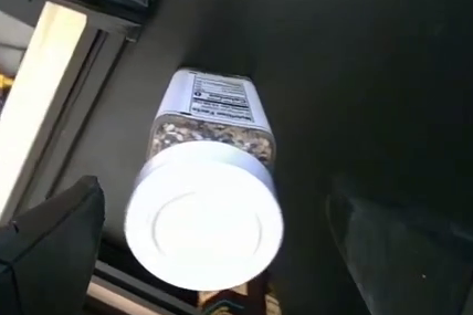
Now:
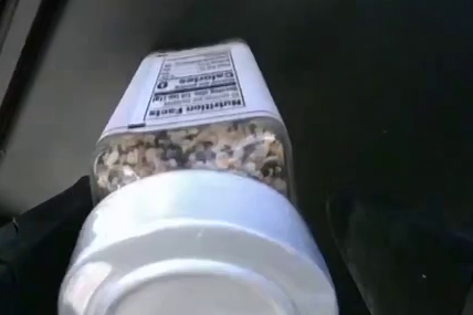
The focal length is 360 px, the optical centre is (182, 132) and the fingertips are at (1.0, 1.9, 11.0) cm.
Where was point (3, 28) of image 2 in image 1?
[86, 70]
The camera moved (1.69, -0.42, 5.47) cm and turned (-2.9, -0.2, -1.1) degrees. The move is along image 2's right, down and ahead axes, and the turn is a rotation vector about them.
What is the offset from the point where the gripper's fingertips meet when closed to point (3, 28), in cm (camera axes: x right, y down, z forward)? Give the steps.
Match in image 1: (86, 70)
Lens distortion: small
Corrected for the turn = (86, 70) rotated by (2.9, 0.2, 1.1) degrees = (88, 49)
Disparity in x = 88 - 3 = 85 px
Pixels from centre = 88 - 182 = -94 px
Depth = (focal length × move right - pixels from centre × move ahead) / disparity = (360 × 1.69 - (-94) × 5.47) / 85 = (608.4 - (-514.18)) / 85 = 1122.58 / 85 = 13.2 cm
Right of the camera = (x - centre x) × depth / focal length = (3 - 182) × 13.2 / 360 = -6.6 cm
Down from the camera = (y - centre y) × depth / focal length = (28 - 132) × 13.2 / 360 = -3.8 cm
From the fingertips = (right, down, depth) - fingertips = (-6.6, -3.8, 13.2) - (1.0, 1.9, 11.0) = (-7.6, -5.7, 2.2) cm
Between the fingers? no
